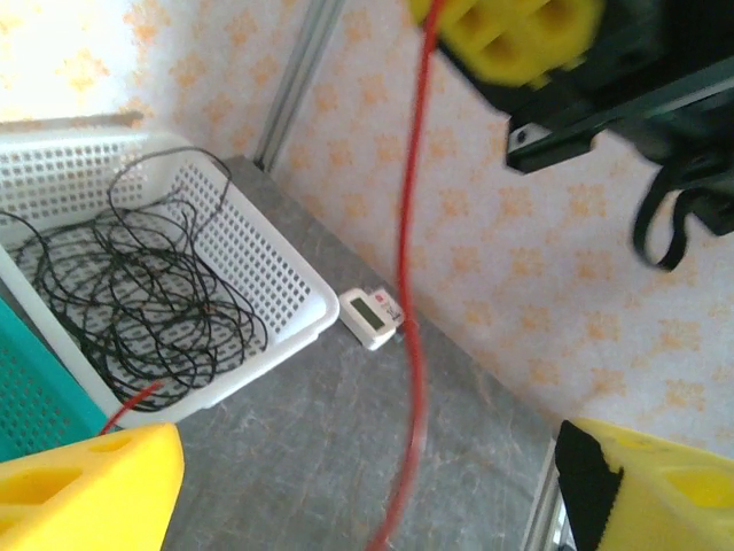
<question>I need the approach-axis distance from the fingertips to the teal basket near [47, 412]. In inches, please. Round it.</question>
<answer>Roughly 7in.</answer>
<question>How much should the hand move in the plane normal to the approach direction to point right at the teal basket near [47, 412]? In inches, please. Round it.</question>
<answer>The gripper should go 9in left and 6in down.</answer>
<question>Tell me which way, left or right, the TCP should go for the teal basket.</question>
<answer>For the teal basket, it's left.</answer>
